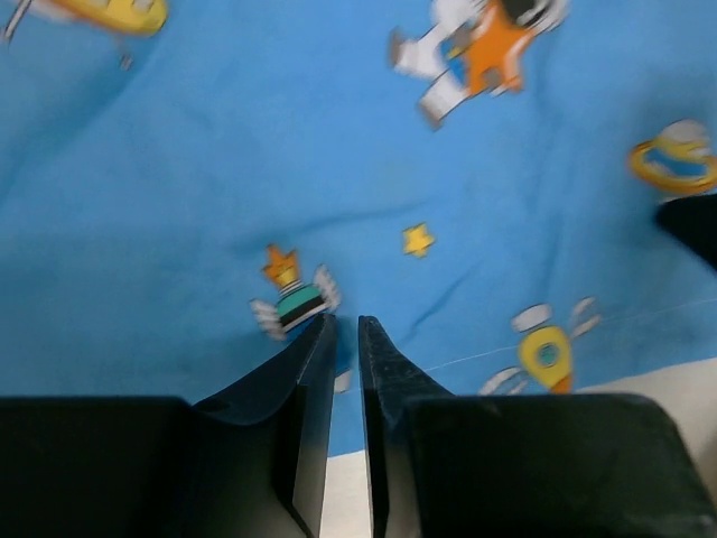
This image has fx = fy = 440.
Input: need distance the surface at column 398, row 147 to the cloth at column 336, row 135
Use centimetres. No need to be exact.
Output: 2 centimetres
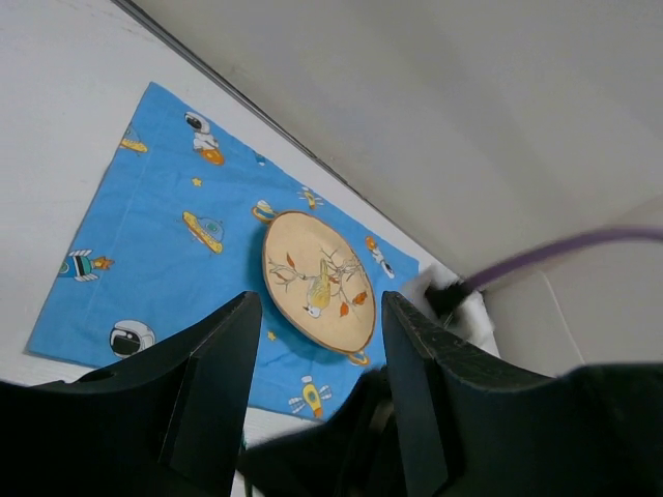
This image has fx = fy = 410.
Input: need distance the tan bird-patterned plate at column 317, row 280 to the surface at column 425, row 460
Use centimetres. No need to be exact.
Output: 45 centimetres
